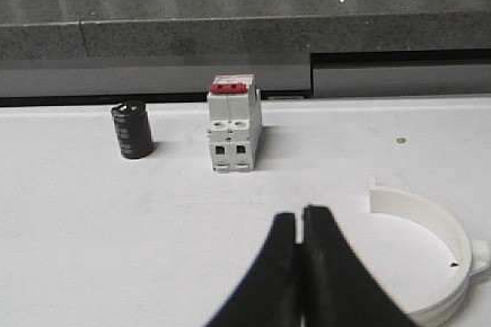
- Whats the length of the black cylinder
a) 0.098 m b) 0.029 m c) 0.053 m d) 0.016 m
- c) 0.053 m
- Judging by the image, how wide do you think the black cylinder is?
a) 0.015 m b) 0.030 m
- b) 0.030 m
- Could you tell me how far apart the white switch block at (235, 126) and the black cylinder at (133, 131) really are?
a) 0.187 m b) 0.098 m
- b) 0.098 m
